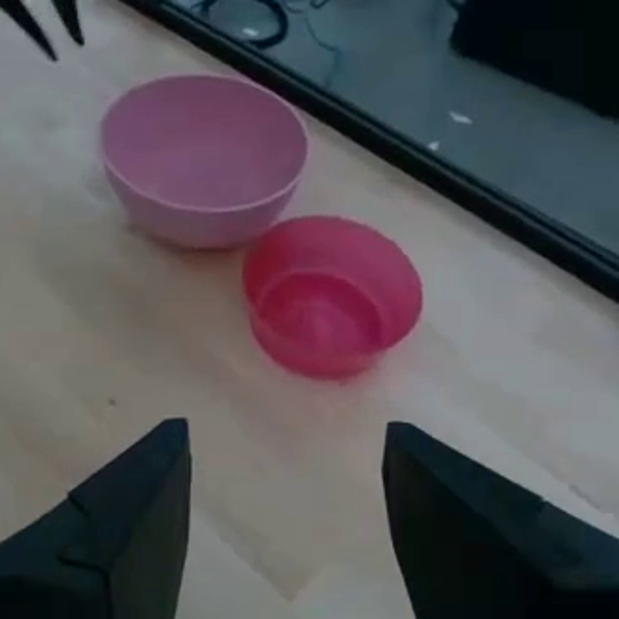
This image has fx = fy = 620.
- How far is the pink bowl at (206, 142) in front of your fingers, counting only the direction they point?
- Close to 0.420m.
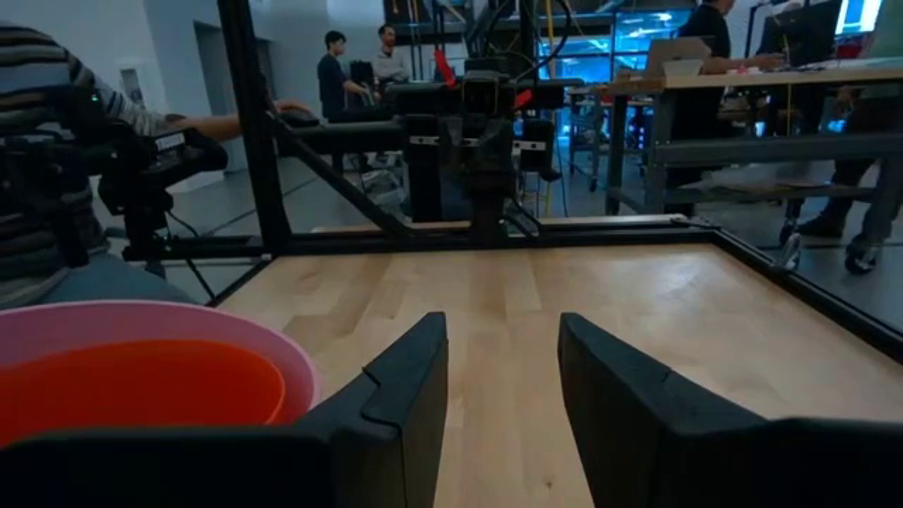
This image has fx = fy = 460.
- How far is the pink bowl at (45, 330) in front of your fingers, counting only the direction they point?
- Close to 0.085m.
